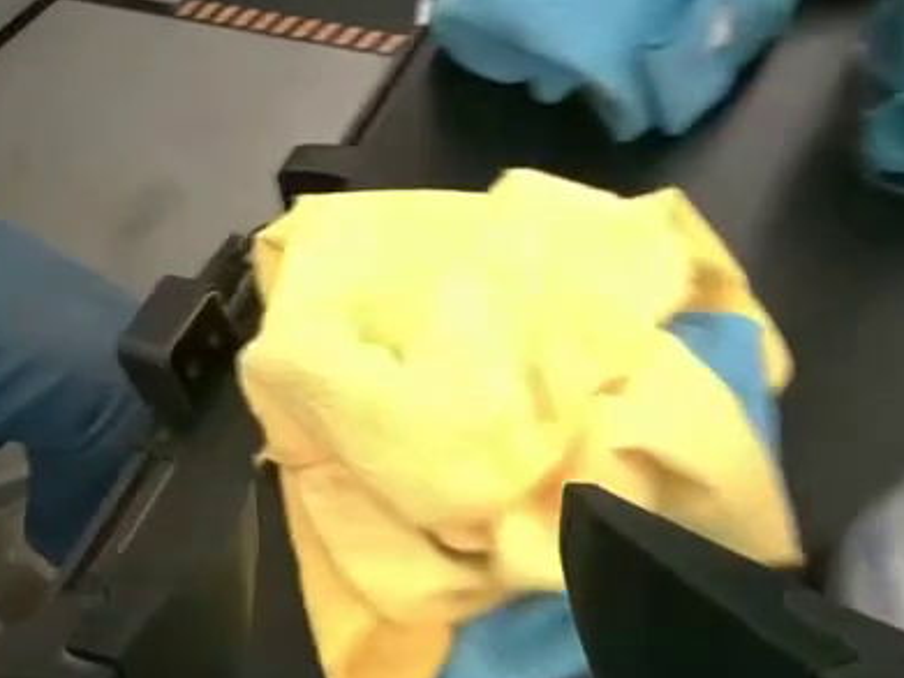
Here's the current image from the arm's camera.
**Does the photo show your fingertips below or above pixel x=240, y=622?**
The fingertips appear above pixel x=240, y=622 in the photo.

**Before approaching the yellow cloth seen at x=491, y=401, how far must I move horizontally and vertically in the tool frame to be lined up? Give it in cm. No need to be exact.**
It's 4 cm right and 4 cm down.

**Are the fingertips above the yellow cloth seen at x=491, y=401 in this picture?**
No.

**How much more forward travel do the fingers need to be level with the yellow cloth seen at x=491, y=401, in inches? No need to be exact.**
Close to 5 in.

